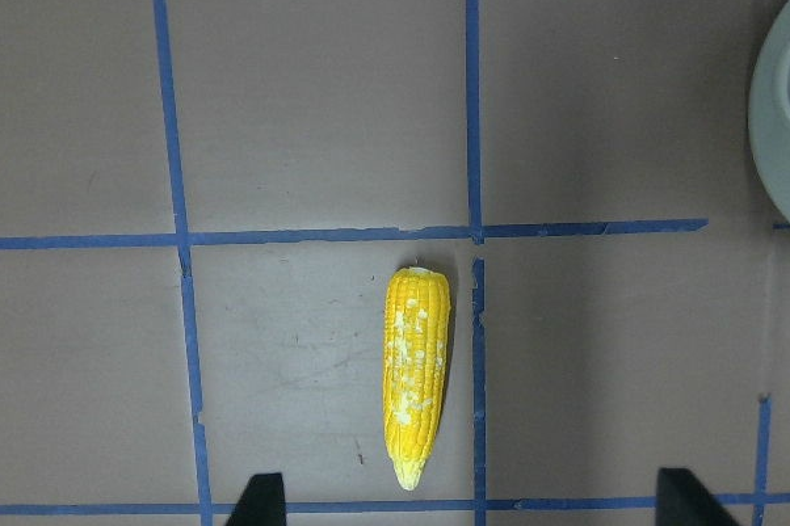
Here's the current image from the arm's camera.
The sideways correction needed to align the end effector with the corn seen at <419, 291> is 1.2cm left.
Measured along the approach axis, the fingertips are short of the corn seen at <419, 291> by 29.1cm.
